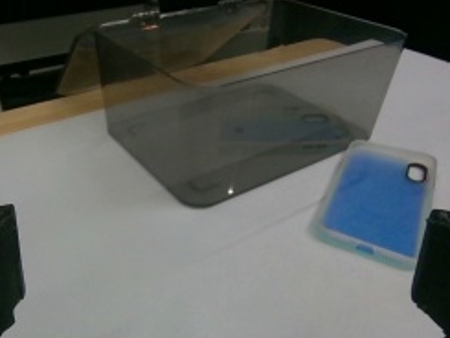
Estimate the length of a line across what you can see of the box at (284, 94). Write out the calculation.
Physical size ≈ 25.7 cm
Edges: (107, 119), (391, 79)
Size in the image = √((391 − 107)² + (119 − 79)²) = 287 px
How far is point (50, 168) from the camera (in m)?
0.353
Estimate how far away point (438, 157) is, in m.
0.373
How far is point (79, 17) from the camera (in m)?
1.695
